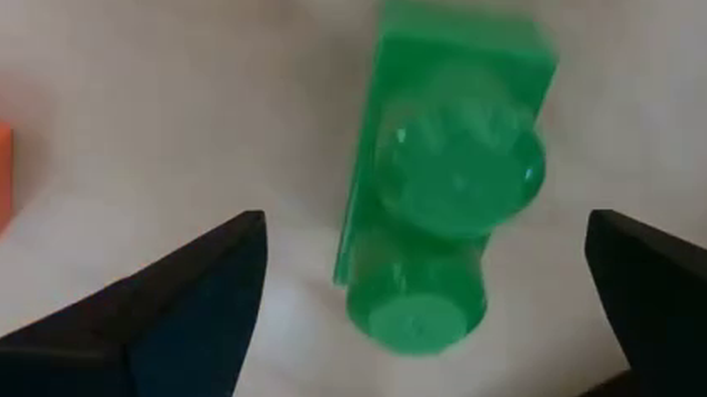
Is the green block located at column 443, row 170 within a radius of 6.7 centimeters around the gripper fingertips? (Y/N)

Y.

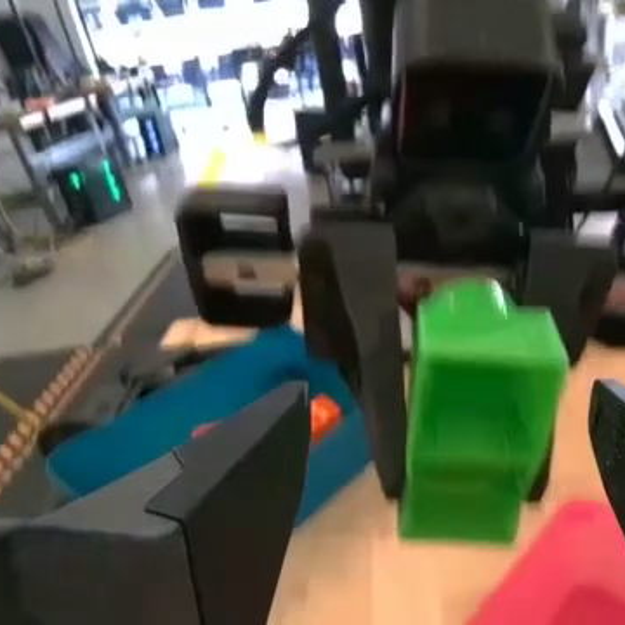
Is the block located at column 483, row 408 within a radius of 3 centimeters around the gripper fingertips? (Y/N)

Y.

